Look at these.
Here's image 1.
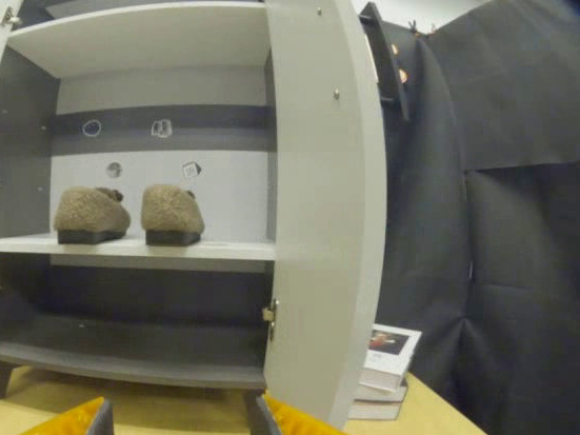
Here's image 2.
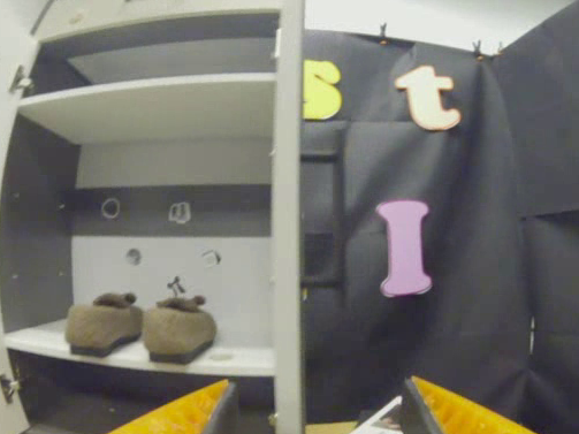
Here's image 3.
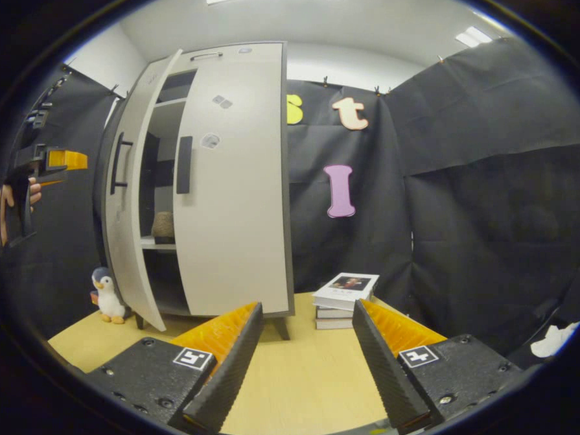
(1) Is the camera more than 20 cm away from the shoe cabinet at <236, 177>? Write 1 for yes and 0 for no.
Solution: 1
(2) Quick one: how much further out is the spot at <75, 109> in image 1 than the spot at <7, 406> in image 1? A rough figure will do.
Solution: 34 cm
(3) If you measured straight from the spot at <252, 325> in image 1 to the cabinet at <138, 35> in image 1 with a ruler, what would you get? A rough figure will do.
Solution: 68 cm
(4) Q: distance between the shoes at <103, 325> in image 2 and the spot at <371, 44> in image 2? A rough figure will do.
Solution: 124 cm
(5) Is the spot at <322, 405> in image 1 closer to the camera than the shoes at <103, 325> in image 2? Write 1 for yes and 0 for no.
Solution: 1
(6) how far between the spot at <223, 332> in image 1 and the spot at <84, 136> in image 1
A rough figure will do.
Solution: 57 cm
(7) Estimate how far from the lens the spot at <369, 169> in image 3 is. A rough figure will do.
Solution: 107 cm
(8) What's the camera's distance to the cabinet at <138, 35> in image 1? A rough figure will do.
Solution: 52 cm
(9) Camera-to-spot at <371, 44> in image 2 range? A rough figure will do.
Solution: 116 cm
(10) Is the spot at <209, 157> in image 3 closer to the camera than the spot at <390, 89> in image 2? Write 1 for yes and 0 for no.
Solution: 1
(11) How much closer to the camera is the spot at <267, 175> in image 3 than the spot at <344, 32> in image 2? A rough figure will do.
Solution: 70 cm
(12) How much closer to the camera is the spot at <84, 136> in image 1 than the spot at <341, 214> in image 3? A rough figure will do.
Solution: 38 cm
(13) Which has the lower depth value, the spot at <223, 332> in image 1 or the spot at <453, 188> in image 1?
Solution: The spot at <223, 332> in image 1
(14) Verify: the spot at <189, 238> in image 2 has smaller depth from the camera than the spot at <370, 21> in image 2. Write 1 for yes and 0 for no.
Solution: 1
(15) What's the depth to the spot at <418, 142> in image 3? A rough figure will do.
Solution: 91 cm
